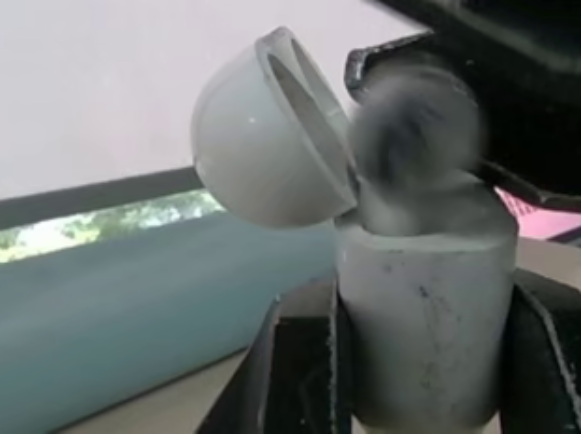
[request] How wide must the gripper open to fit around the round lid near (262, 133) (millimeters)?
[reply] 17 mm
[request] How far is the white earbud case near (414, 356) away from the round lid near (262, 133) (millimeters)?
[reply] 28 mm
